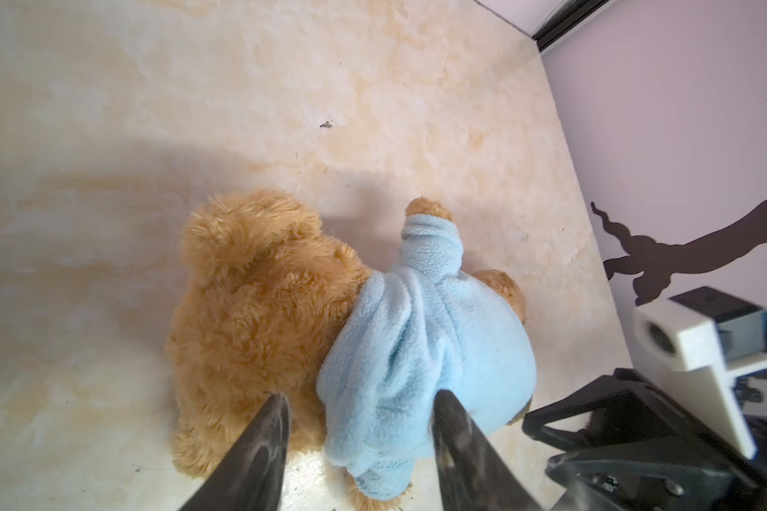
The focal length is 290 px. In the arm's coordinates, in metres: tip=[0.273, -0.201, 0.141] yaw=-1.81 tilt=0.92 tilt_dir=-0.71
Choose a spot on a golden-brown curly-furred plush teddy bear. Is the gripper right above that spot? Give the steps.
Golden-brown curly-furred plush teddy bear: pixel (276, 283)
Going straight down, the gripper lands at: (330, 404)
Offset right in the image ≈ -0.020 m
Offset up in the image ≈ 0.043 m
Image right, in the arm's axes = (cos(yaw), sin(yaw)) = (cos(-1.81), sin(-1.81)) = (-0.237, -0.972)
Image up, in the arm's axes = (-sin(yaw), cos(yaw)) = (0.972, -0.237)
Move = offset right * image right + offset up * image up = -0.020 * (-0.237, -0.972) + 0.043 * (0.972, -0.237) = (0.047, 0.009) m
Target = tip + move = (0.273, -0.201) + (0.047, 0.009) = (0.320, -0.192) m
Distance to move = sqrt(0.047^2 + 0.009^2) = 0.048 m
Lined up (within 0.02 m)? 0.048 >= 0.02, so no
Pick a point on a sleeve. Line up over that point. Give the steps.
Sleeve: pixel (430, 247)
Going straight down, the gripper lands at: (330, 404)
Offset right in the image ≈ 0.068 m
Offset up in the image ≈ 0.071 m
Image right, in the arm's axes = (cos(yaw), sin(yaw)) = (cos(-1.81), sin(-1.81)) = (-0.237, -0.972)
Image up, in the arm's axes = (-sin(yaw), cos(yaw)) = (0.972, -0.237)
Move = offset right * image right + offset up * image up = 0.068 * (-0.237, -0.972) + 0.071 * (0.972, -0.237) = (0.053, -0.083) m
Target = tip + move = (0.273, -0.201) + (0.053, -0.083) = (0.326, -0.284) m
Distance to move = sqrt(0.053^2 + (-0.083)^2) = 0.098 m
Lined up before moving (within 0.02 m)? 0.098 >= 0.02, so no
